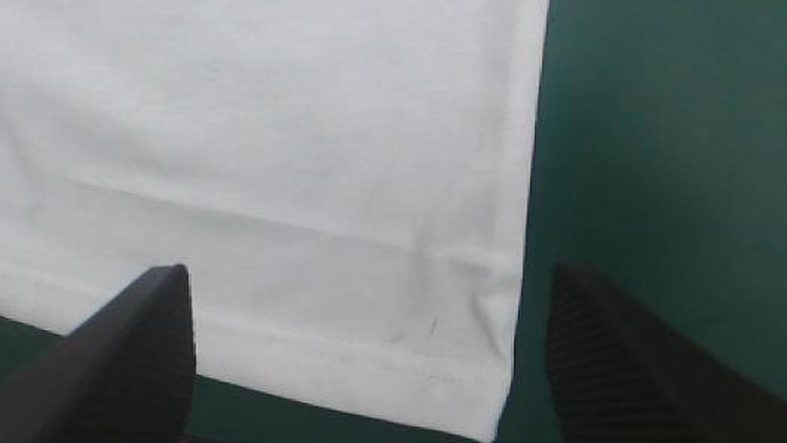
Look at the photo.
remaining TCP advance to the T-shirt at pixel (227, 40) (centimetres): 13
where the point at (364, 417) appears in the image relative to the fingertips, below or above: below
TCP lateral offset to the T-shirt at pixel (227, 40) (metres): left: 0.04
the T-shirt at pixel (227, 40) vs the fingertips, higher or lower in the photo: higher
